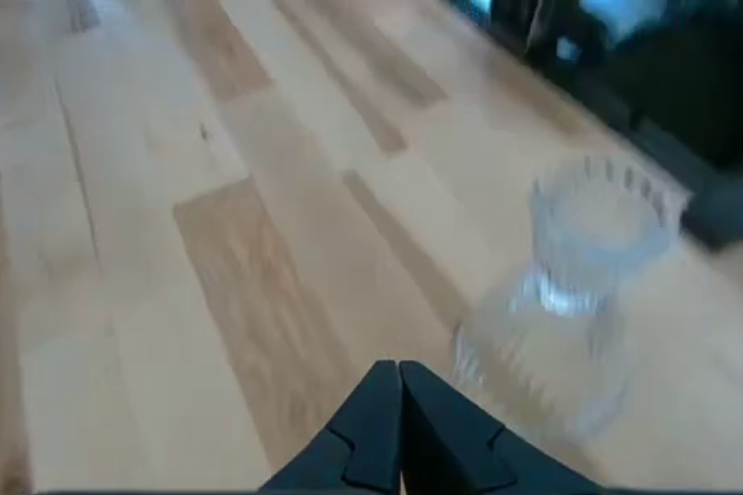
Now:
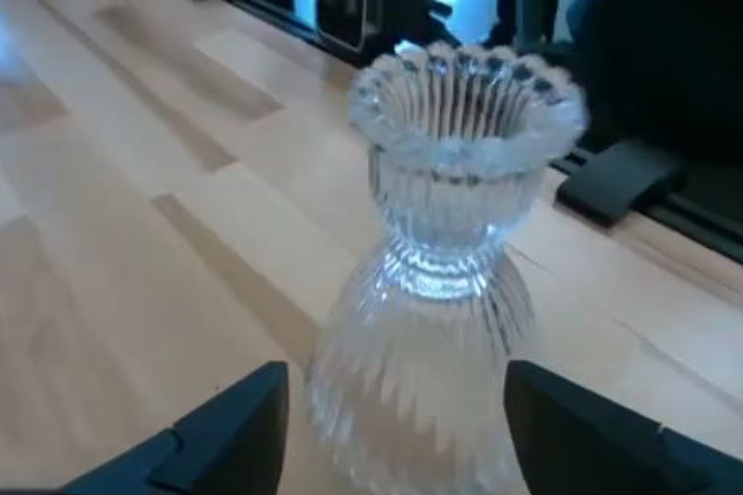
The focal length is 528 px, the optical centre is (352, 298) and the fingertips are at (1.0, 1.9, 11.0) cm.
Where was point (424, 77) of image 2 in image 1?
[580, 184]
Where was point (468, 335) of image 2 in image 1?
[576, 340]
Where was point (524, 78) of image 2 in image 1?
[647, 193]
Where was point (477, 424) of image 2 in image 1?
[572, 396]
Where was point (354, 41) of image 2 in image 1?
[521, 39]
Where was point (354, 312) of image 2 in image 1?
[499, 307]
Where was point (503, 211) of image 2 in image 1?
[616, 279]
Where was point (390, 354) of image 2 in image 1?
[521, 343]
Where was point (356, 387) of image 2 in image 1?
[492, 359]
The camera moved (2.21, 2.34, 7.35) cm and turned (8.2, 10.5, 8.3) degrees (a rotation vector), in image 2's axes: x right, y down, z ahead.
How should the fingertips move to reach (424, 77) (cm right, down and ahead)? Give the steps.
Same point in image 1: (580, 184)
Lens distortion: small
Corrected for the turn = (580, 184) rotated by (-8.2, -10.5, -8.3) degrees = (457, 243)
Disparity in y = 243 - 77 = 166 px
Pixels from centre = 243 - 298 = -55 px
Depth = (focal length · move down - pixels from centre · move ahead) / disparity = (528 · 2.34 - (-55) · 7.35) / 166 = (1235.52 - (-404.25)) / 166 = 1639.77 / 166 = 9.9 cm
Right of the camera = (x - centre x) · depth / focal length = (424 - 352) · 9.9 / 528 = 1.4 cm
Down from the camera = (y - centre y) · depth / focal length = (77 - 298) · 9.9 / 528 = -4.1 cm
From the fingertips = (right, down, depth) - fingertips = (1.4, -4.1, 9.9) - (1.0, 1.9, 11.0) = (0.4, -6.0, -1.1) cm
Between the fingers? no
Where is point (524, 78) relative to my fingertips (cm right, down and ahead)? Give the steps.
Same point in image 1: (647, 193)
Lens distortion: small
Corrected for the turn = (647, 193) rotated by (-8.2, -10.5, -8.3) degrees = (515, 244)
Disparity in y = 244 - 78 = 166 px
Pixels from centre = 244 - 298 = -54 px
Depth = (focal length · move down - pixels from centre · move ahead) / disparity = (528 · 2.34 - (-54) · 7.35) / 166 = (1235.52 - (-396.9)) / 166 = 1632.42 / 166 = 9.8 cm
Right of the camera = (x - centre x) · depth / focal length = (524 - 352) · 9.8 / 528 = 3.2 cm
Down from the camera = (y - centre y) · depth / focal length = (78 - 298) · 9.8 / 528 = -4.1 cm
From the fingertips = (right, down, depth) - fingertips = (3.2, -4.1, 9.8) - (1.0, 1.9, 11.0) = (2.2, -6.0, -1.2) cm
Between the fingers? no
